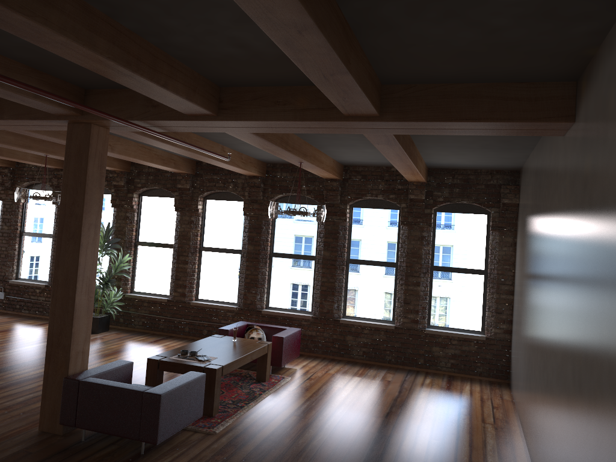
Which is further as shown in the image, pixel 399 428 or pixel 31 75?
pixel 399 428

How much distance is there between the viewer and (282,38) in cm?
277

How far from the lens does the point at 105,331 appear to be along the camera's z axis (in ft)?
33.3

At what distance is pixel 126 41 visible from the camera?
11.5 feet

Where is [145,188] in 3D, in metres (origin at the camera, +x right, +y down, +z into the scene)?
(-3.24, -0.36, 10.65)

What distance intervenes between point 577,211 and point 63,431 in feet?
16.4

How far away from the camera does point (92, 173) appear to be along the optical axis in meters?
5.41

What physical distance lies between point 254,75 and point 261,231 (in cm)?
573

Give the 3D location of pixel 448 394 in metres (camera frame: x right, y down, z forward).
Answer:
(1.99, 2.67, 7.55)

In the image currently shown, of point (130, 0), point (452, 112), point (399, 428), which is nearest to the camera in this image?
point (130, 0)

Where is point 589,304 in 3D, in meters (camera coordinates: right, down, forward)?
(1.67, 0.58, 3.15)

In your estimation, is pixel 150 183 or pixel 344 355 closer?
pixel 344 355

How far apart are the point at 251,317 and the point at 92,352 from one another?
2735 mm

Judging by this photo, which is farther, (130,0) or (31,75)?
(31,75)

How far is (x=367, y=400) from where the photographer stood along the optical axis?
7024 mm

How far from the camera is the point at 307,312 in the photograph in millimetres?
9662

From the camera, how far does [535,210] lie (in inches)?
242

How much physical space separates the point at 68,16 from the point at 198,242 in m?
7.57

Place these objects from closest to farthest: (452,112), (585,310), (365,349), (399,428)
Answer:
1. (585,310)
2. (452,112)
3. (399,428)
4. (365,349)

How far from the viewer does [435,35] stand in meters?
3.27

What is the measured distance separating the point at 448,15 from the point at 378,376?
6.50 meters

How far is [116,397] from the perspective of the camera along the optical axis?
16.1ft

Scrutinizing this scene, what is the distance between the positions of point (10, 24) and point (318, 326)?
7.48 m
